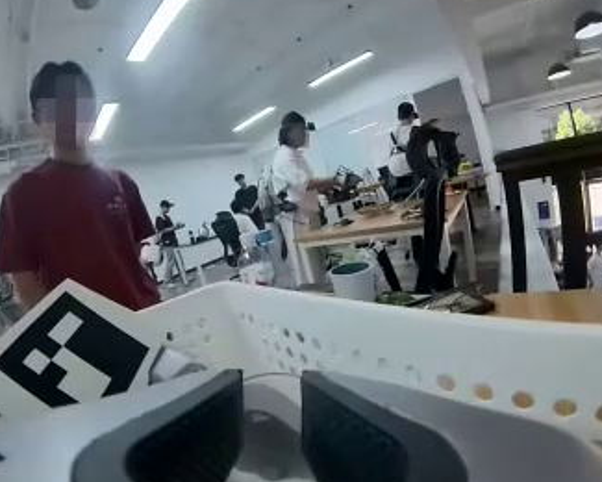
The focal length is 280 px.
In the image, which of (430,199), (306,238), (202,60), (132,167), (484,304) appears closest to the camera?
(484,304)

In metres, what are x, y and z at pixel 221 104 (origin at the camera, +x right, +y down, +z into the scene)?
(-1.786, -3.153, 5.881)

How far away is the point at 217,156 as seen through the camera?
5957 millimetres

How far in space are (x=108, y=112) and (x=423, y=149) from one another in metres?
3.82

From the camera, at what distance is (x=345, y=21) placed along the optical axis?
3830 mm

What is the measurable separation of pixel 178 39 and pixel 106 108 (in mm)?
1434

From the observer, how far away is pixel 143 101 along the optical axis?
14.727 ft

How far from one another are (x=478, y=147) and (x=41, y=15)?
640.2 cm

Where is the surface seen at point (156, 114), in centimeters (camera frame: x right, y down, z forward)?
(-298.8, -268.9, 509.1)

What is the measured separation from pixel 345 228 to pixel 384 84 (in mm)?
4201

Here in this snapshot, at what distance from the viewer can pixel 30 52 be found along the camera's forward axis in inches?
80.90

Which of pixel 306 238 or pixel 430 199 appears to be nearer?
pixel 430 199

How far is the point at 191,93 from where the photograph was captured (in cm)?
492.8

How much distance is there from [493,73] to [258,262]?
23.570ft

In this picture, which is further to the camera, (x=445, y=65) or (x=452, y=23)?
(x=445, y=65)

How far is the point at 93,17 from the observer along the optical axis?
6.880 feet

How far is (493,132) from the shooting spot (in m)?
5.26

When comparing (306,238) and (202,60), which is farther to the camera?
(202,60)

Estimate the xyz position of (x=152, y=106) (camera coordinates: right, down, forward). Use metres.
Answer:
(-2.931, -2.724, 4.817)

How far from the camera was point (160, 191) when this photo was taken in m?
5.26

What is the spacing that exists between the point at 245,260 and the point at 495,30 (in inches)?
245.08

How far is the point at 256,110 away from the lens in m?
6.26

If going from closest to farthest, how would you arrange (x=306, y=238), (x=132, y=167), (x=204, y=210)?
(x=306, y=238) → (x=132, y=167) → (x=204, y=210)
